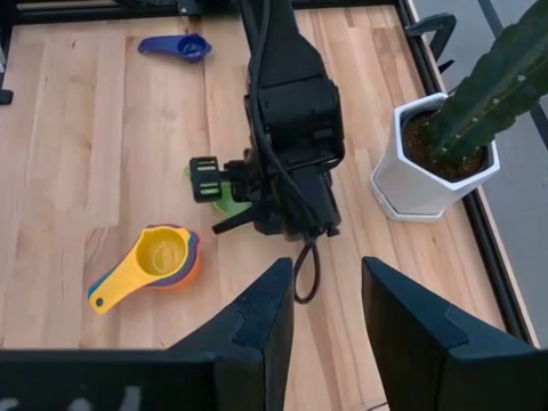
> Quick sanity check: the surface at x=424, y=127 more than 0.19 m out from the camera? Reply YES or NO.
YES
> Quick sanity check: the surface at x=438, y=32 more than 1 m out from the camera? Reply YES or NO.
NO
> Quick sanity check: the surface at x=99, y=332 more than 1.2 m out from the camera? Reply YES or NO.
NO
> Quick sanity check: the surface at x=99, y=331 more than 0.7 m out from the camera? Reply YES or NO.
NO
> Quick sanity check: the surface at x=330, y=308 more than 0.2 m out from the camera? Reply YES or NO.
YES
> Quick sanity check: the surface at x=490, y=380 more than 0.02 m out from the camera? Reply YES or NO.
YES
